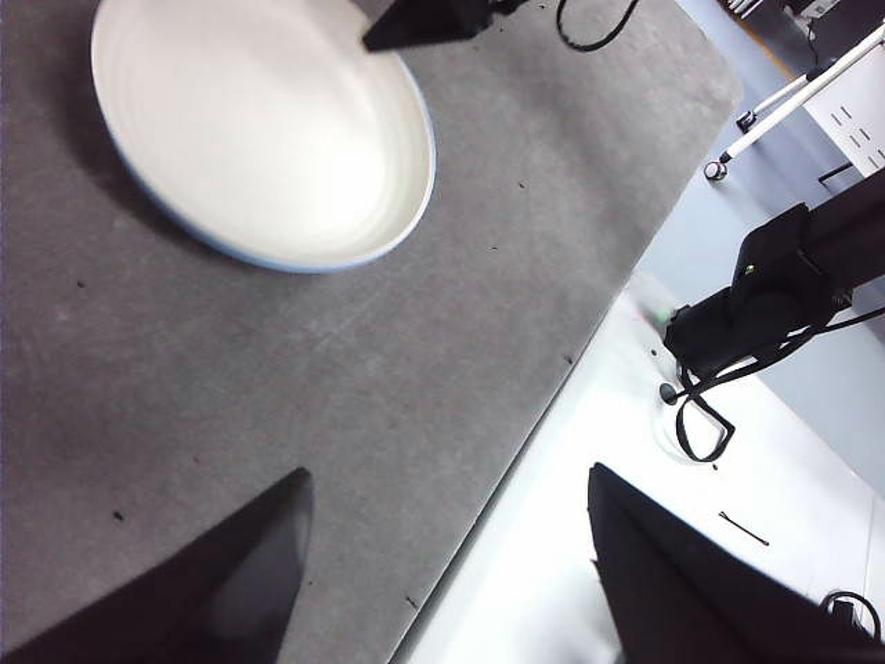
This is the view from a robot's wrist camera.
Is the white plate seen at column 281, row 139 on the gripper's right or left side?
left
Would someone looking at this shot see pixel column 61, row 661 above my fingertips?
no
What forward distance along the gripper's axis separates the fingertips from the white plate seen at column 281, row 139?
34.1 cm
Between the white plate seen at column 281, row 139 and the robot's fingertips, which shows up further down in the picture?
the robot's fingertips
